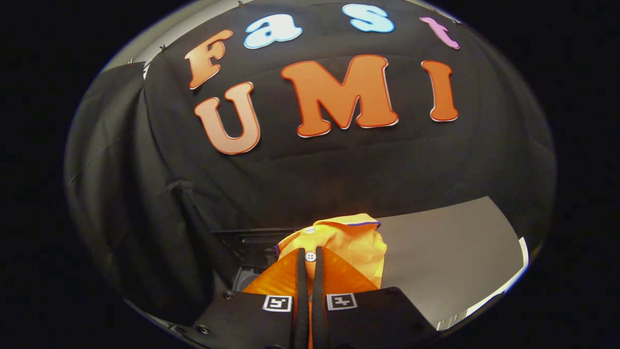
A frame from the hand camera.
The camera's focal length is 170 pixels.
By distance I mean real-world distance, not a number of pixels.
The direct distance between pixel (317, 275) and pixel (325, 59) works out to six hundred two millimetres.
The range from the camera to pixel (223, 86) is five hundred one millimetres.
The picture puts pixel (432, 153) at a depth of five hundred twenty-nine millimetres.
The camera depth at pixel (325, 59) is four hundred twenty-seven millimetres.
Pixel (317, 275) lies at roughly ninety-two millimetres from the camera.
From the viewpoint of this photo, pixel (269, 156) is six hundred twenty-nine millimetres away.
